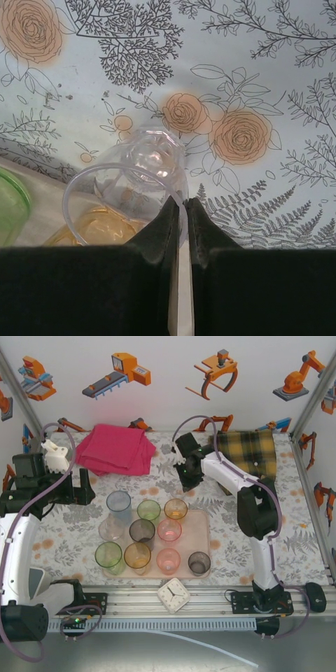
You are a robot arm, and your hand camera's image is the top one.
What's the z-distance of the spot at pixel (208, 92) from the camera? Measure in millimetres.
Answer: 171 millimetres
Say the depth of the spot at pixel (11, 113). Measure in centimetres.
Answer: 20.1 centimetres
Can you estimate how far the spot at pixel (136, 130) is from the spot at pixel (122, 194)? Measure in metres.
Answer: 0.052 metres
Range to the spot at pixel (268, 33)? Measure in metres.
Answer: 0.150 metres
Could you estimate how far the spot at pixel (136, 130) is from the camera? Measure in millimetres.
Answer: 192 millimetres
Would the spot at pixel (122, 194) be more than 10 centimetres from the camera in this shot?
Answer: yes
